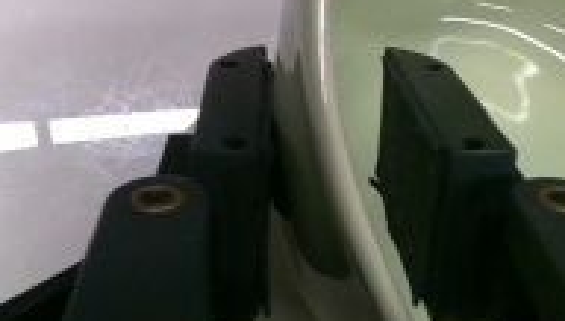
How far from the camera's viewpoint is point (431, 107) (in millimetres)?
77

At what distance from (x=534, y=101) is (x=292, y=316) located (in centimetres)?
7.2

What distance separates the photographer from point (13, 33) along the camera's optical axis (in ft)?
0.387

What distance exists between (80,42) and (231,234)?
69 mm

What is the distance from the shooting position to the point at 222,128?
0.242 feet

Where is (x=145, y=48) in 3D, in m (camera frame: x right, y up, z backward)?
(-0.027, 0.022, -0.127)

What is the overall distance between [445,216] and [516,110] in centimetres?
8.1

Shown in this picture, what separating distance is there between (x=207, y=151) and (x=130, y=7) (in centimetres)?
7.0

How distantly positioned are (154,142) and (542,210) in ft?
0.252

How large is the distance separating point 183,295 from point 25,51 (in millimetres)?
81

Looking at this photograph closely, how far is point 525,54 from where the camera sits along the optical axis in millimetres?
140

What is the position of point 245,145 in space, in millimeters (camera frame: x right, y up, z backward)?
(-4, 2, -71)

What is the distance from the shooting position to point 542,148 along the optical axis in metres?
0.142

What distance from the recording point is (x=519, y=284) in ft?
0.224

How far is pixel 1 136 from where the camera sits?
11.2 cm

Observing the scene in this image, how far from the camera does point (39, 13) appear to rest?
4.76 inches

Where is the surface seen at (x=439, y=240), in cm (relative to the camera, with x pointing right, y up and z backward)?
(1.8, -0.9, -7.3)

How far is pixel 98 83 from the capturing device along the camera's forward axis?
0.121 metres
